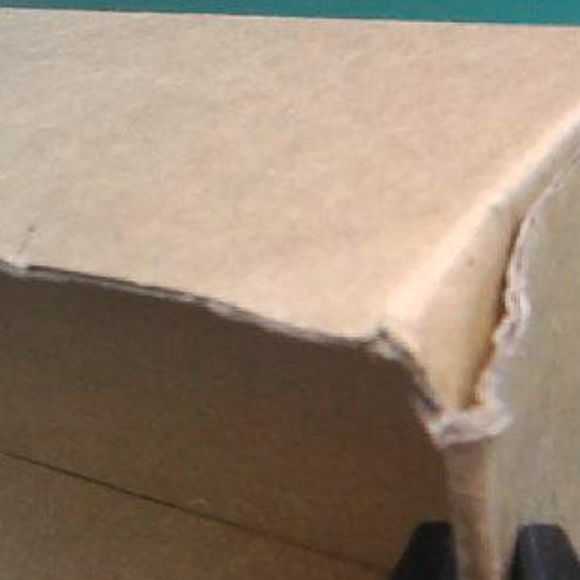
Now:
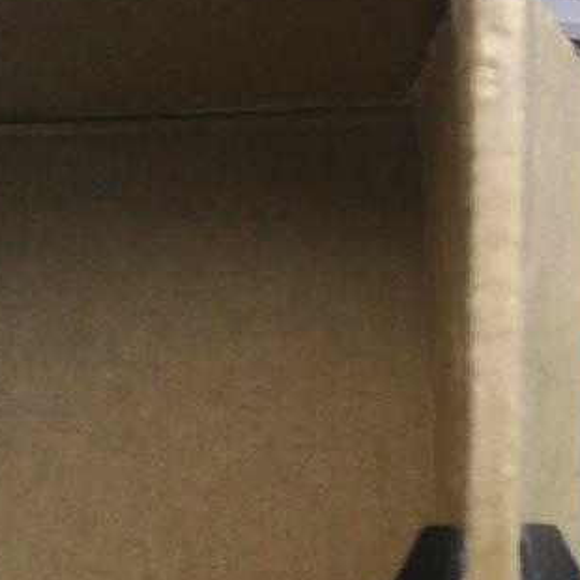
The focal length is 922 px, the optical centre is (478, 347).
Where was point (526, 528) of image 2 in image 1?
on the gripper
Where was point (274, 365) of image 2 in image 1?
out of view
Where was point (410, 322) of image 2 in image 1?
out of view
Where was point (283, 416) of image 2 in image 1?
out of view
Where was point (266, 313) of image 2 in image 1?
out of view
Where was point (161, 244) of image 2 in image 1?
out of view
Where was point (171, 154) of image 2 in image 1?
out of view
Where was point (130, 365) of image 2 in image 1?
out of view
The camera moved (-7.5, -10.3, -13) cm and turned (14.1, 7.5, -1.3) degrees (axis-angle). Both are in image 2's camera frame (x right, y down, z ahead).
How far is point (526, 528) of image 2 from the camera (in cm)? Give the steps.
In image 1: it moves with the camera, so can't triangulate
Depth ≈ 11.4 cm
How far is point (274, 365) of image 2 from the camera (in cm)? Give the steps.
In image 1: out of view, so can't triangulate
Depth ≈ 22.2 cm
